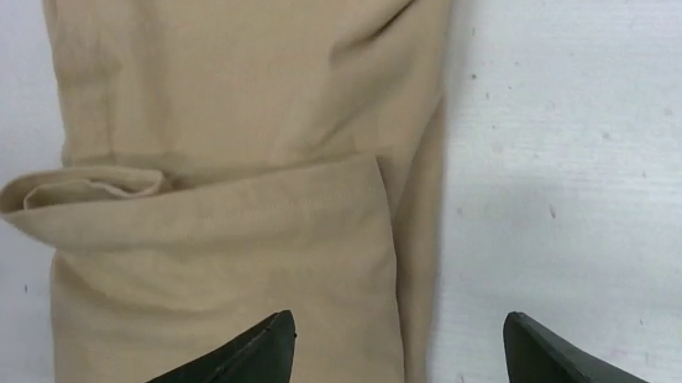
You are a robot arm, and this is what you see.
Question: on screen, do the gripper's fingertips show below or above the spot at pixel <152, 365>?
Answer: Above

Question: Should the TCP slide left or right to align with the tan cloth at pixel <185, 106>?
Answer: left

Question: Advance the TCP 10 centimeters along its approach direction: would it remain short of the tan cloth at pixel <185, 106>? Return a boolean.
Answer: True

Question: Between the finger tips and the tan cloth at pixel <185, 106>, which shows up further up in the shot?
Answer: The tan cloth at pixel <185, 106>

